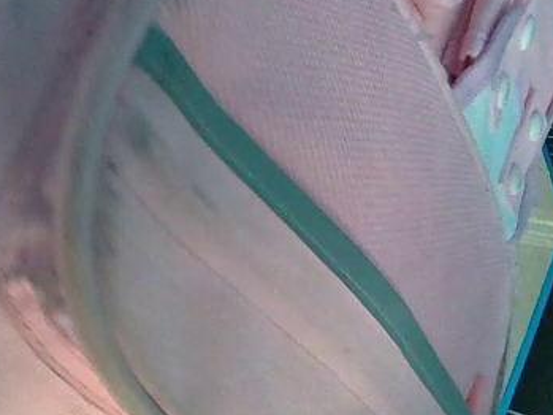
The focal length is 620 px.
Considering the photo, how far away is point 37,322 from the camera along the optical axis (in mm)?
113

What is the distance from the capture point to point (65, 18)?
12.0cm

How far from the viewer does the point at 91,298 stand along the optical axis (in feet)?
0.355

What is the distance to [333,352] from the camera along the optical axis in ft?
0.527

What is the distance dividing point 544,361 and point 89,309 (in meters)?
0.845

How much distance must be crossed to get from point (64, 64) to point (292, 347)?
8.5cm

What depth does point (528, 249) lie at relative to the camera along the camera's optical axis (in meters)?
0.742

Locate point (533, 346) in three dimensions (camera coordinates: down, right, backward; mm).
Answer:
(184, 335, -858)

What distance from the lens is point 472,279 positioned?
8.59 inches

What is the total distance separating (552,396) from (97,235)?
2.741ft

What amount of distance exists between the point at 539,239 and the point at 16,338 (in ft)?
2.449

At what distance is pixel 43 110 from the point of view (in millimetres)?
115

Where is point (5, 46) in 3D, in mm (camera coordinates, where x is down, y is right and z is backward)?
(-32, -53, -116)

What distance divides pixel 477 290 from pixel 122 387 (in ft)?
0.474

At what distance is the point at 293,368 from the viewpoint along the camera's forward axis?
0.501ft

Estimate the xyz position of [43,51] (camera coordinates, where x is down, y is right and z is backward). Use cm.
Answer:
(-3.1, -4.6, -11.8)

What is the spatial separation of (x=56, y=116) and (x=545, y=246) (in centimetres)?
77.2

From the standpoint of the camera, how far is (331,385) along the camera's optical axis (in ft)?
0.525
